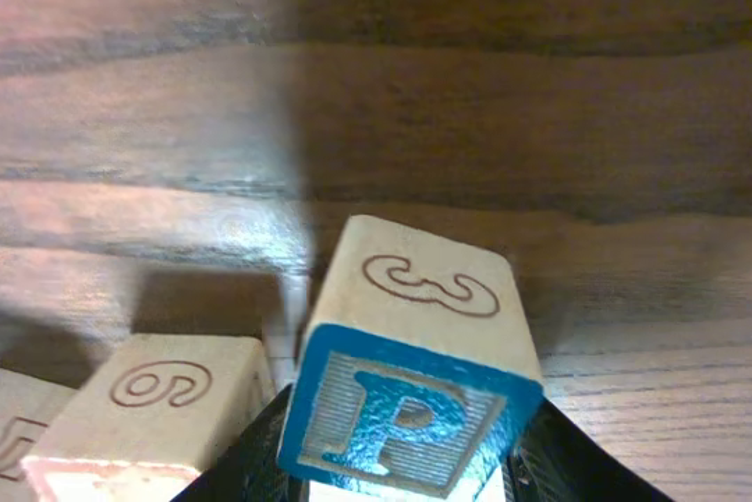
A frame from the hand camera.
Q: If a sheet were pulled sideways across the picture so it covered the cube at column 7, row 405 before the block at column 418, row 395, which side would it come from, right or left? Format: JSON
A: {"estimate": "left"}
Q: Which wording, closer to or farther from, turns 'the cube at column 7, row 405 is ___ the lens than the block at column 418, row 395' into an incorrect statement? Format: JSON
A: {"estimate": "closer to"}
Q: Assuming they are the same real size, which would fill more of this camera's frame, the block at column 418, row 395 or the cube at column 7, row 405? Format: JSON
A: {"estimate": "the block"}
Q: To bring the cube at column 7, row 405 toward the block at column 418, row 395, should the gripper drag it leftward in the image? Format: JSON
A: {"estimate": "no"}
